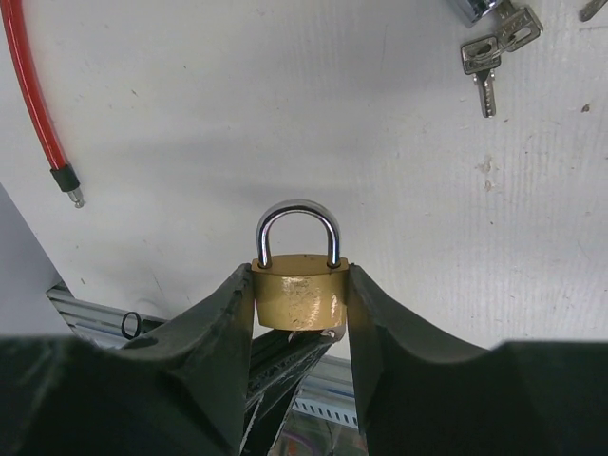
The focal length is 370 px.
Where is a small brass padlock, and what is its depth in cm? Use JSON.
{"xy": [298, 289], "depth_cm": 14.0}
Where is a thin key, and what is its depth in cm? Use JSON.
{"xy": [473, 51], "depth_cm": 19.0}
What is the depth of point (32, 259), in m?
0.572
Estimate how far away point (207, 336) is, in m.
0.078
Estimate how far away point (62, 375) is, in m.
0.032
